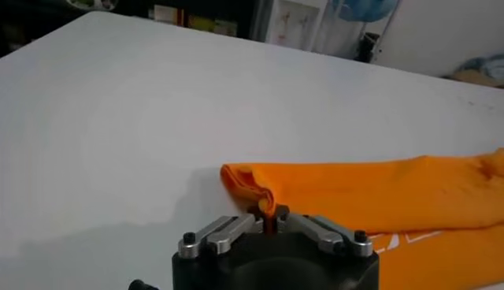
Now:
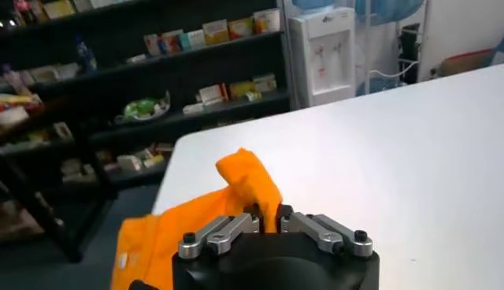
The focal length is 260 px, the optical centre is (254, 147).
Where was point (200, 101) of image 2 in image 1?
[152, 17]
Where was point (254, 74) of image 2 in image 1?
[219, 14]
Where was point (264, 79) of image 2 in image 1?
[226, 23]
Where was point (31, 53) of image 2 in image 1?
out of view
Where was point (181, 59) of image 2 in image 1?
out of view
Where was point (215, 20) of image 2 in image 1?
out of view
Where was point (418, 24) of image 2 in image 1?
[378, 36]
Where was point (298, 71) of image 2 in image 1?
[261, 29]
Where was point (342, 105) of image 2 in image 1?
[272, 48]
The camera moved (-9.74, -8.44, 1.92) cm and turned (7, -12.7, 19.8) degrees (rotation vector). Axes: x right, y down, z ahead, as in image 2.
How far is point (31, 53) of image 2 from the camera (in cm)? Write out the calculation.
Same point in image 1: out of view, so can't triangulate
Depth: about 164.1 cm
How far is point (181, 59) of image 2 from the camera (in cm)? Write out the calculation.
Same point in image 1: out of view, so can't triangulate
Depth: about 171.2 cm
